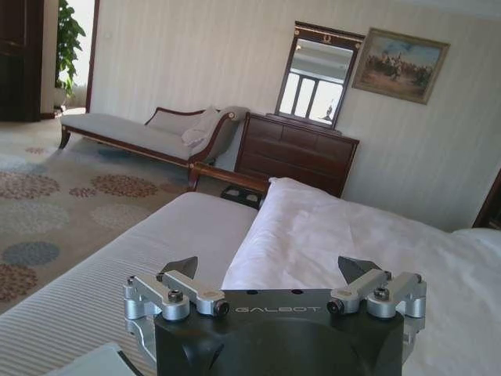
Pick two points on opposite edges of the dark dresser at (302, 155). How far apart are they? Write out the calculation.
Physical size ≈ 113.8 cm
Endpoints: (241, 140), (350, 167)
Apparent size = √((350 − 241)² + (167 − 140)²) = 112 px
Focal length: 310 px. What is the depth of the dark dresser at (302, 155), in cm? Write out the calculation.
Depth = focal length × physical size ÷ apparent size = 310 × 113.8 ÷ 112 = 315.0 cm
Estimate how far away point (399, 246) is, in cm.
116.0
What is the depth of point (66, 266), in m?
1.551
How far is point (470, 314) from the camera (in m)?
0.815
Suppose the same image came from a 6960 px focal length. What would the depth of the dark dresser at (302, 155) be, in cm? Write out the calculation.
Depth = focal length × physical size ÷ apparent size = 6960 × 113.8 ÷ 112 = 7071.9 cm
